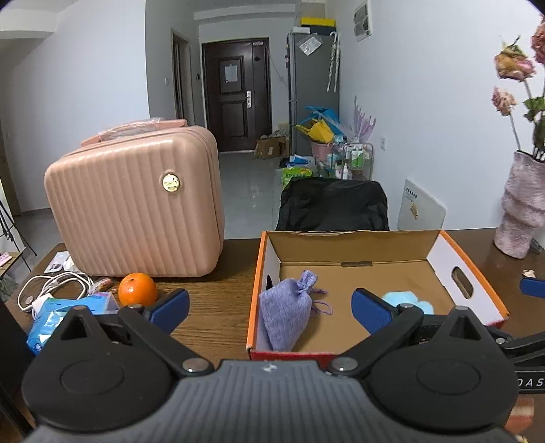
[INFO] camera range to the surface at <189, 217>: 1 foot
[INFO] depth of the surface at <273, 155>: 13 feet
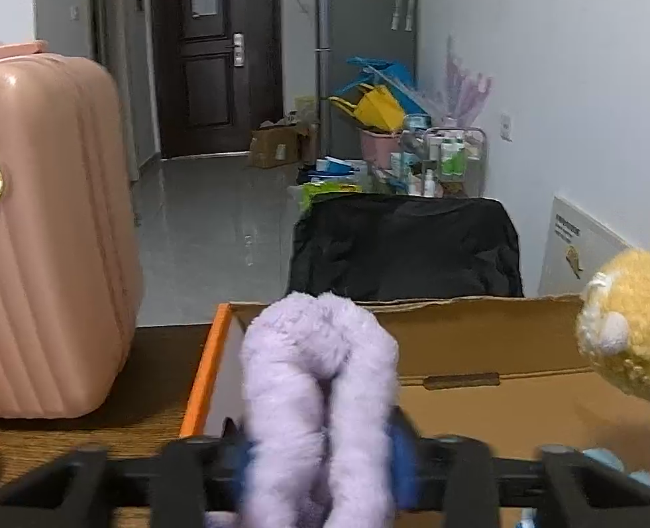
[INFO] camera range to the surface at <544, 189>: 5 feet
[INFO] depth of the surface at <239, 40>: 14 feet
